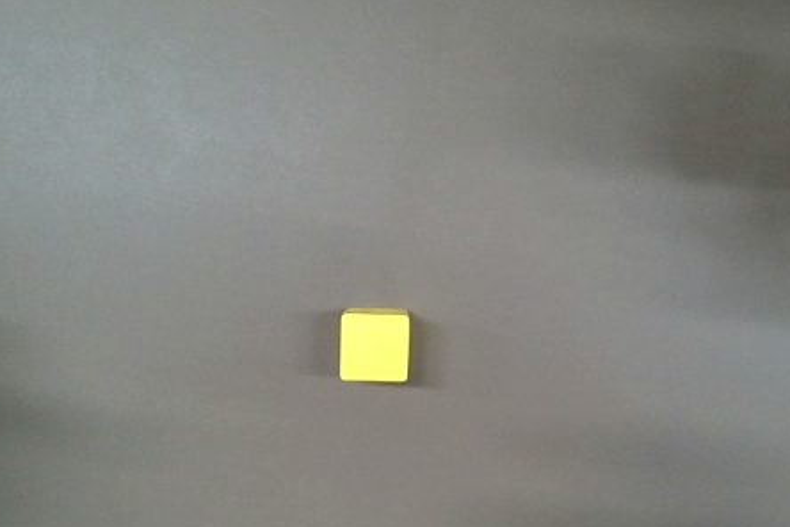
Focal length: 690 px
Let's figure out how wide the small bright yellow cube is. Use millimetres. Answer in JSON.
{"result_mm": 49}
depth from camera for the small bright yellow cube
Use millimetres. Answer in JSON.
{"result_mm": 496}
